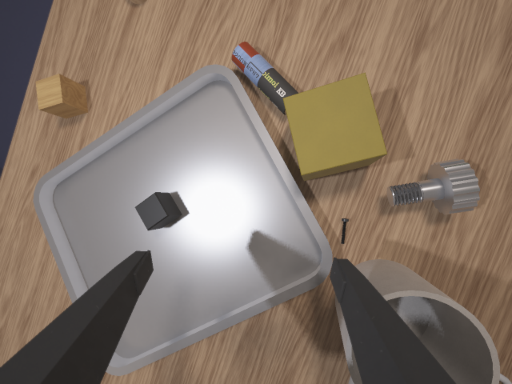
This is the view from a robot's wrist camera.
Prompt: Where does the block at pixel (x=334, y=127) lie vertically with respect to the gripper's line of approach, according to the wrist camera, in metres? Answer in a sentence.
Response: The gripper-frame vertical offset from the gripper line to the block at pixel (x=334, y=127) comes out to 0.068 m up.

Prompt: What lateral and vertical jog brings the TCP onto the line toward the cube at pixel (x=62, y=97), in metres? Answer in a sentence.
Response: The horizontal and vertical correction to target the cube at pixel (x=62, y=97) is 0.182 m to the left and 0.079 m up.

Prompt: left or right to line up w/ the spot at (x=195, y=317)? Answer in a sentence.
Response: Relative to the gripper, the spot at (x=195, y=317) is on the left.

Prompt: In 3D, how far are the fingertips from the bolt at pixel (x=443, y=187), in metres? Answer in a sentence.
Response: Measured at the fingertips, my distance to the bolt at pixel (x=443, y=187) is 0.150 m.

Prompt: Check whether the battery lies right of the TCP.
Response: Yes.

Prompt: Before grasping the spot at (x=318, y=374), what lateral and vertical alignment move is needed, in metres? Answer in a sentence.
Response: The planar move that aligns the end effector with the spot at (x=318, y=374) is 0.061 m to the right and 0.133 m down.

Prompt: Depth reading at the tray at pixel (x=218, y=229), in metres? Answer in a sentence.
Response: The depth of the tray at pixel (x=218, y=229) is 0.243 m.

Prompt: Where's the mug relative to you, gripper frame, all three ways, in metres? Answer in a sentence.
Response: The arm brings its fingertips to the mug by translating the gripper 0.141 m to the right, 0.074 m down and 0.020 m forward.

